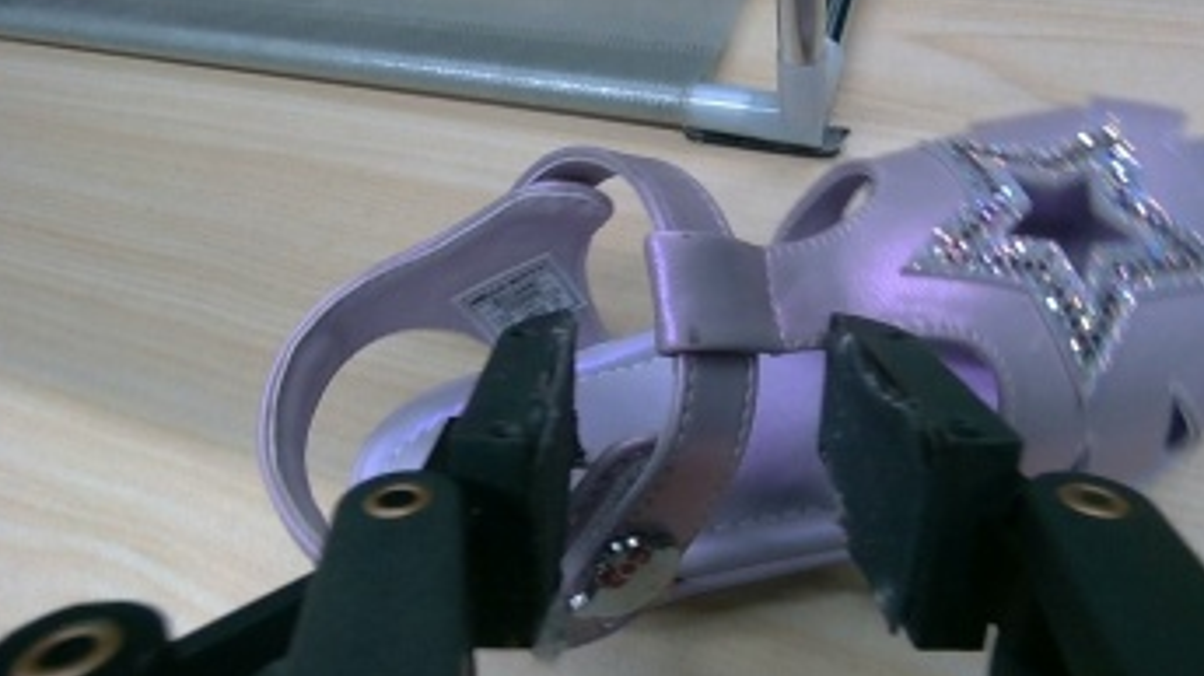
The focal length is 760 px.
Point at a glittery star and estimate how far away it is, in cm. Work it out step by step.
Location: (1062, 232)
Opposite edges: (966, 140), (1119, 336)
Apparent size = sqrt((1119 - 966)^2 + (336 - 140)^2) = 249 px
True size: about 4.0 cm
Distance = focal length * true size / apparent size = 760 * 4.0 / 249 = 12.2 cm
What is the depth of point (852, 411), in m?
0.09
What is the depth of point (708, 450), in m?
0.10
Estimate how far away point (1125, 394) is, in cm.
11.4
